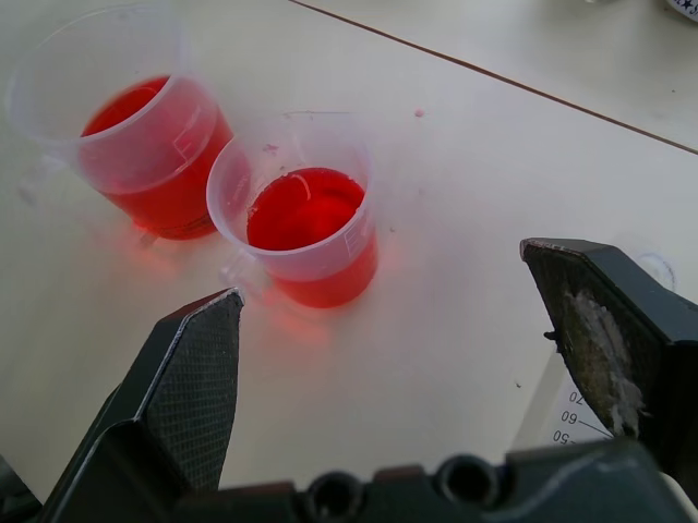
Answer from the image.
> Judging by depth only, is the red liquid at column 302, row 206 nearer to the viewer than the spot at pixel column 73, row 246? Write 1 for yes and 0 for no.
1
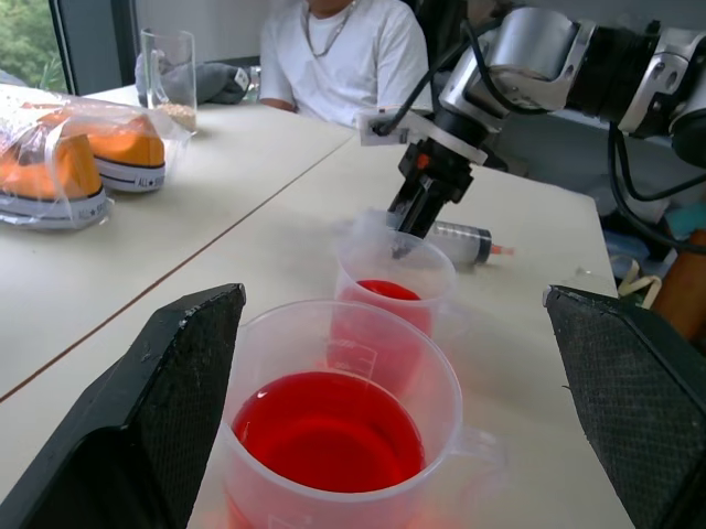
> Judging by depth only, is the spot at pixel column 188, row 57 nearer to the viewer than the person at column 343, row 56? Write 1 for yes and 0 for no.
1
